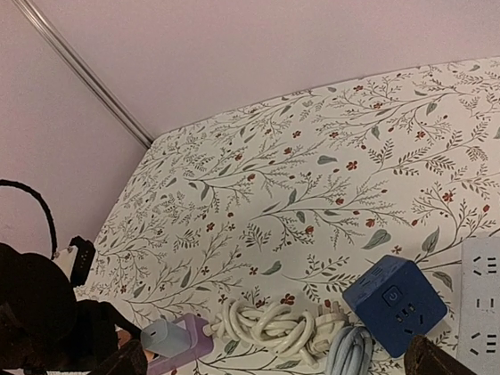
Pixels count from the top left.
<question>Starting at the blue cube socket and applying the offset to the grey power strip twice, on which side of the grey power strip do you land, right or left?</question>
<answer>right</answer>
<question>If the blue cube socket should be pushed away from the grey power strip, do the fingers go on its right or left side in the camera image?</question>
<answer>right</answer>
